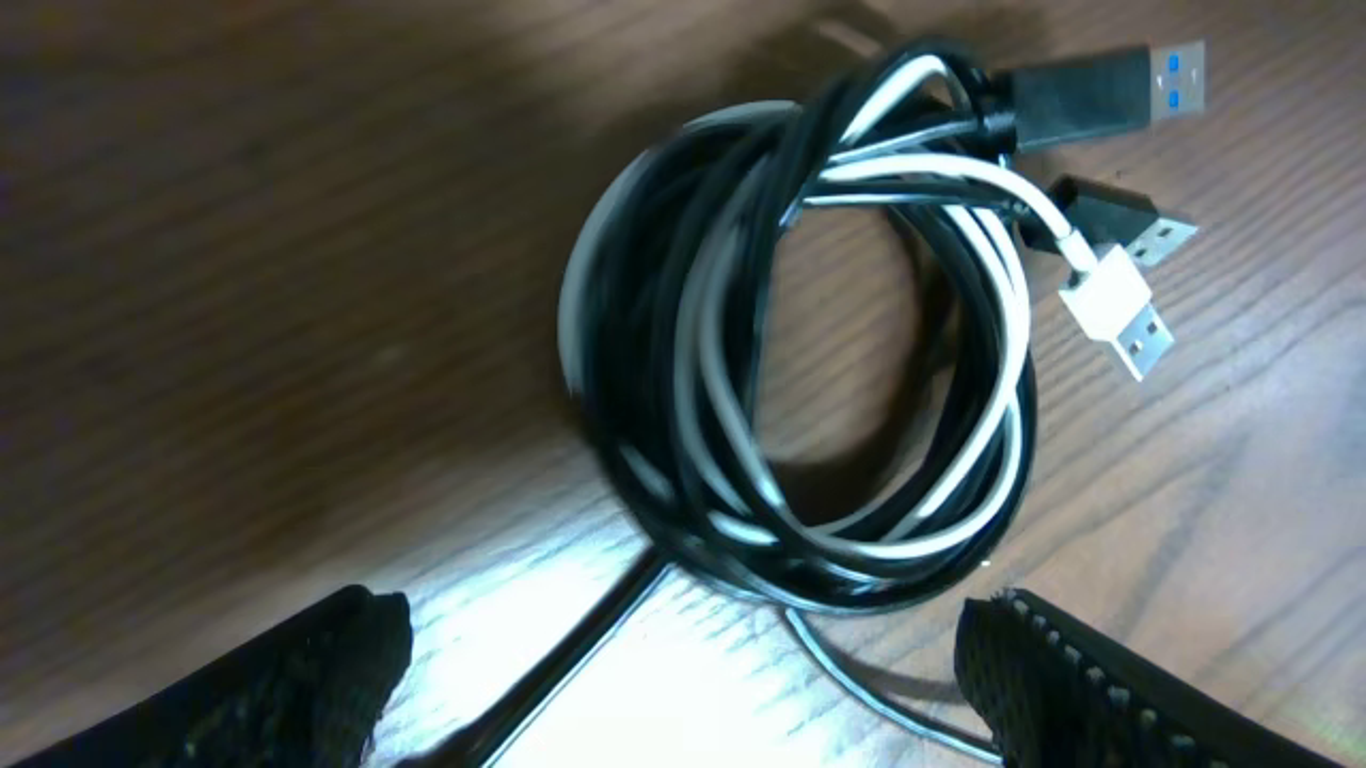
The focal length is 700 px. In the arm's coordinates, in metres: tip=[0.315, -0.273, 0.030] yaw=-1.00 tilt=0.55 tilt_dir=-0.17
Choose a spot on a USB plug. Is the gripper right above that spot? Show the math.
USB plug: pixel (1106, 295)
Spot straight below the gripper: (605, 551)
Offset right in the image ~ 0.089 m
Offset up in the image ~ 0.048 m
Image right, in the arm's axes = (cos(yaw), sin(yaw)) = (cos(-1.00), sin(-1.00)) = (0.540, -0.841)
Image up, in the arm's axes = (-sin(yaw), cos(yaw)) = (0.841, 0.540)
Move = offset right * image right + offset up * image up = 0.089 * (0.540, -0.841) + 0.048 * (0.841, 0.540) = (0.088, -0.049) m
Goal = tip + move = (0.315, -0.273) + (0.088, -0.049) = (0.403, -0.322) m
Distance to move = sqrt(0.088**2 + (-0.049)**2) = 0.101 m
Lined up (within 0.02 m)? 0.101 >= 0.02, so no
